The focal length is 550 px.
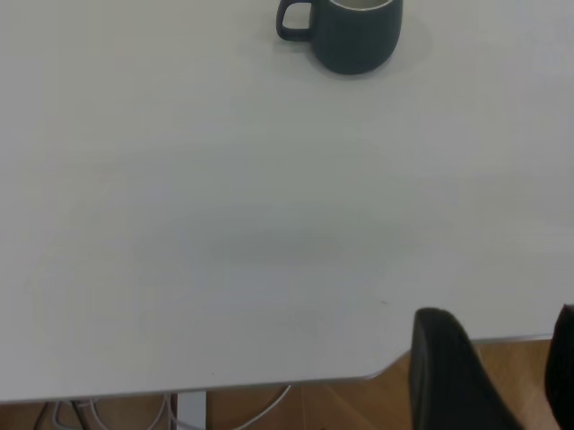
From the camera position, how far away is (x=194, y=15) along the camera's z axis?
62.5 centimetres

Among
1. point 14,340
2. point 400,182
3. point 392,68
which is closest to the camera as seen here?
point 14,340

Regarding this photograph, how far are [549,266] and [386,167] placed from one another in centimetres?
17.0

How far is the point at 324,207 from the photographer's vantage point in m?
0.52

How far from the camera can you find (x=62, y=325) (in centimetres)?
46.8

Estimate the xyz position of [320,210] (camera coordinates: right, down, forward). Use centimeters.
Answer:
(2.6, -1.1, 51.6)

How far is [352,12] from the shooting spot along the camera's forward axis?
507 millimetres

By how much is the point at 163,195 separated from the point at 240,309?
0.14m

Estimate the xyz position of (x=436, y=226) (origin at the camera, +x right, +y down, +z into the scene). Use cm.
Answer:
(13.2, 0.4, 50.8)

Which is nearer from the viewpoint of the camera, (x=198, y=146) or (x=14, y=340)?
(x=14, y=340)

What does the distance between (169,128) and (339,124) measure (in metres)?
0.17

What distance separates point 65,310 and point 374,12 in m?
0.38

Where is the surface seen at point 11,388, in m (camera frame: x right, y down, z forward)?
(-0.227, 0.135, 0.446)

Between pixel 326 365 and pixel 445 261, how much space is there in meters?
0.14

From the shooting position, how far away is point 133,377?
449 millimetres

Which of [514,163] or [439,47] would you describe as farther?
[439,47]

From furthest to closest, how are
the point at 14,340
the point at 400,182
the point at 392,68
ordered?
the point at 392,68
the point at 400,182
the point at 14,340

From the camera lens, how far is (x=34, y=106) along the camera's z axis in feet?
1.86

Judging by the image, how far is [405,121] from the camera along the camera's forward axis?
0.56m

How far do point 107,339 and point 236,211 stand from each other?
0.16m

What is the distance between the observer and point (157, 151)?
0.54 meters

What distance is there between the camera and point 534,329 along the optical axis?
18.31 inches
